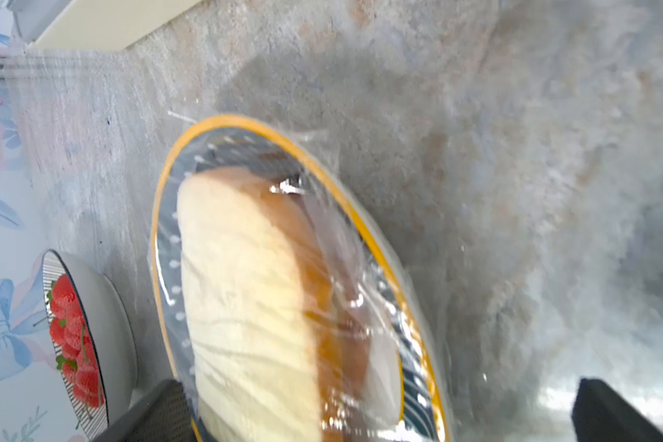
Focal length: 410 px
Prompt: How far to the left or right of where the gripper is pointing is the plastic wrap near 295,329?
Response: 0.036 meters left.

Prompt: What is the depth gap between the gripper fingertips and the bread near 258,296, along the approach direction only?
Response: 0.060 meters.

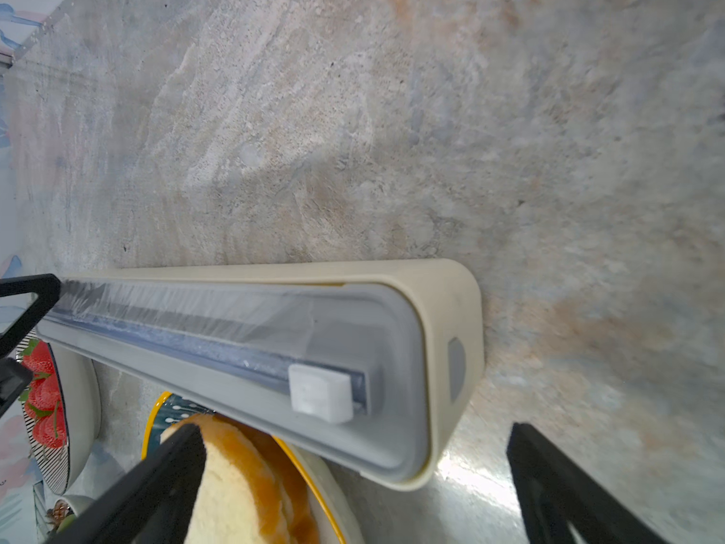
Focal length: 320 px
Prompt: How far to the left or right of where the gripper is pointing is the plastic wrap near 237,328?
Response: 0.046 meters left.

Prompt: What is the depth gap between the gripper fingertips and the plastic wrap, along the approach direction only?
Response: 0.030 meters.

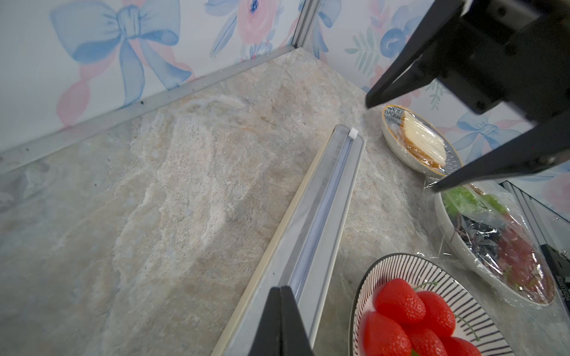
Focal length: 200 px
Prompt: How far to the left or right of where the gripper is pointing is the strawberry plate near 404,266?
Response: 0.142 meters right.

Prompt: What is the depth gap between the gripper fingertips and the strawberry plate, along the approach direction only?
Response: 0.100 meters.

